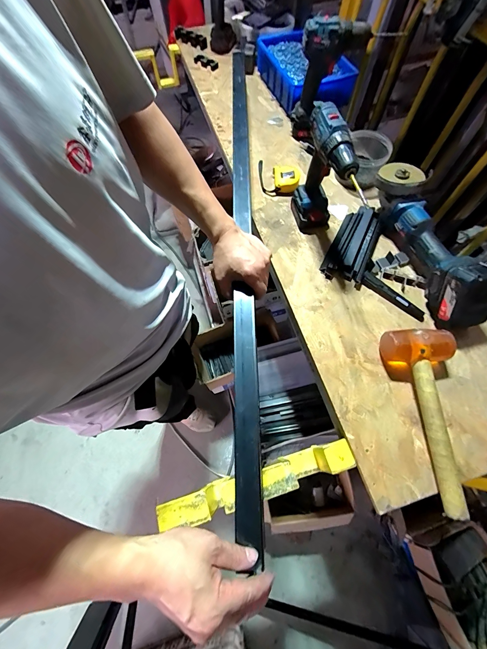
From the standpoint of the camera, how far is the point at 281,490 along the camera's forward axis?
432mm

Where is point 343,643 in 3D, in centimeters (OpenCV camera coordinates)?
(38.7, 123.4, 103.1)

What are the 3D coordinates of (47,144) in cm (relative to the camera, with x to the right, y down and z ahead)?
(-14.1, -12.9, 19.1)

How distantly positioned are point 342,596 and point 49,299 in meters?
1.533

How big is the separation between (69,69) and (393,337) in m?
0.526

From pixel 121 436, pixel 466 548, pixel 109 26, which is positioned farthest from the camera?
pixel 121 436

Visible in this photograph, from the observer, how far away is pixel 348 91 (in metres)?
0.853

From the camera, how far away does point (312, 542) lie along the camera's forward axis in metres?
1.137

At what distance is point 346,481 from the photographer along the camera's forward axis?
103.9cm

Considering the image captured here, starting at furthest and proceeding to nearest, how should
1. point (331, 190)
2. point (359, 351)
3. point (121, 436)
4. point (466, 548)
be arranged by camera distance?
1. point (121, 436)
2. point (466, 548)
3. point (331, 190)
4. point (359, 351)

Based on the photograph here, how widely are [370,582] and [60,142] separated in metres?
1.621

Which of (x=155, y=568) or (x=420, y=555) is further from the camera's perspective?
(x=420, y=555)

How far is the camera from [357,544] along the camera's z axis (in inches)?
44.60

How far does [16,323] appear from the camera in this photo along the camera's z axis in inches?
7.37

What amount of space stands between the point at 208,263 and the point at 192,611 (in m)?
0.995

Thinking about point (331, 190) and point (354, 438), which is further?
point (331, 190)

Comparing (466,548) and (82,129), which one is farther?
(466,548)

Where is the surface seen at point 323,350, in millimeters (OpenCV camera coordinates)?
(154, 50, 514)

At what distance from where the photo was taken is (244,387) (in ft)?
1.352

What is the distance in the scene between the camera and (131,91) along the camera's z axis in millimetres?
302

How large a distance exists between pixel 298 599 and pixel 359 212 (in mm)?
1521

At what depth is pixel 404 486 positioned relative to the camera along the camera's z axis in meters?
0.422

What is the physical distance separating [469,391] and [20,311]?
64.5 cm
